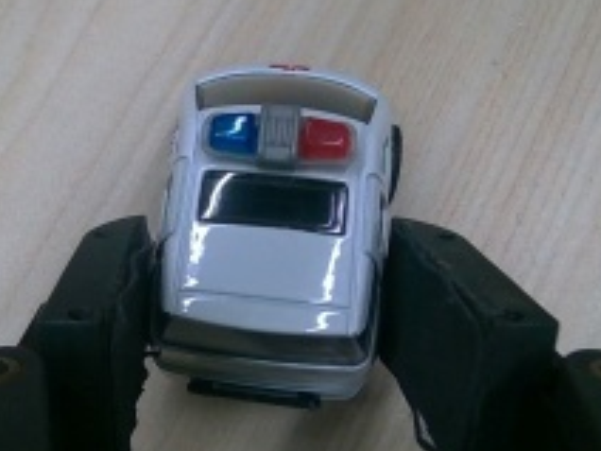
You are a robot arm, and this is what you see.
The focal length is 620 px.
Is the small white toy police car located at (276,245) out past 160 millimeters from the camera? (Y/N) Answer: N
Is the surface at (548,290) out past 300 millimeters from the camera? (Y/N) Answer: N
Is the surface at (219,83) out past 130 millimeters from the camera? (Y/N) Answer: N
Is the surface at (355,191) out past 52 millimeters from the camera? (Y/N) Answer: Y
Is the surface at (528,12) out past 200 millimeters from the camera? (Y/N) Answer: N
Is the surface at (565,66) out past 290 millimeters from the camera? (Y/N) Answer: N
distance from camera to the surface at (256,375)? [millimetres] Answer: Relative to the camera, the surface at (256,375) sits at a depth of 99 millimeters.
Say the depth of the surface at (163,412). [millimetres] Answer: Looking through the camera, the surface at (163,412) is about 114 millimeters away.
